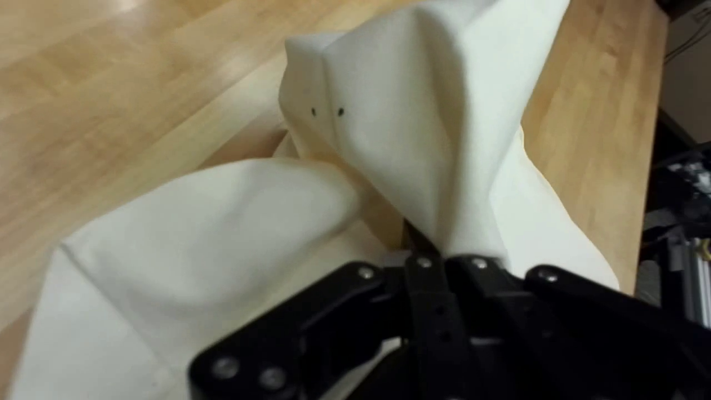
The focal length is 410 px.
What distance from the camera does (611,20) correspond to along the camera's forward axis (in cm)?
68.0

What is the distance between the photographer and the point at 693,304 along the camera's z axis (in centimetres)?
65.7

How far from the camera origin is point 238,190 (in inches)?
7.59

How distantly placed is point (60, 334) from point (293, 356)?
140mm

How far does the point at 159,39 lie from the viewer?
0.272 meters

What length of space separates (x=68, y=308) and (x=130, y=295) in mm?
25

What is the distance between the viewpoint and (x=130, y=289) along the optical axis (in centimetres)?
17.6

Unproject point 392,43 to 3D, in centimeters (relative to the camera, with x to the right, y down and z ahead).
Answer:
(1.4, -5.9, 15.2)

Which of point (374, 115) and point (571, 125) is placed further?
point (571, 125)

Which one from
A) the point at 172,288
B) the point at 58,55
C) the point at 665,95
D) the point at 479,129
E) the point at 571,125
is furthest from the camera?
the point at 665,95

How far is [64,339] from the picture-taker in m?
0.170

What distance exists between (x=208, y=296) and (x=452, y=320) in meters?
0.125

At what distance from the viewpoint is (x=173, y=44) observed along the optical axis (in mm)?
275

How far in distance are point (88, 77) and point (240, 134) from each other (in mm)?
91

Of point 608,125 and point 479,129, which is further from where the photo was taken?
point 608,125

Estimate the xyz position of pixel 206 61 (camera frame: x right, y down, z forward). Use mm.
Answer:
(-104, -96, 282)

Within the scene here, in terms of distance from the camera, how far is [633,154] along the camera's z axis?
543 mm

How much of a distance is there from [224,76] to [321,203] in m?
0.151

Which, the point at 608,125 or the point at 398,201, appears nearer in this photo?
the point at 398,201

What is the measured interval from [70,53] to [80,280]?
148 millimetres

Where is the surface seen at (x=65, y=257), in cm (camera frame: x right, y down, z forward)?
(-12.7, 2.5, 17.9)

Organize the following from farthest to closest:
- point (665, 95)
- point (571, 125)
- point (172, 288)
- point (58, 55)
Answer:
point (665, 95) > point (571, 125) > point (58, 55) > point (172, 288)

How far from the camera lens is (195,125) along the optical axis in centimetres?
26.1
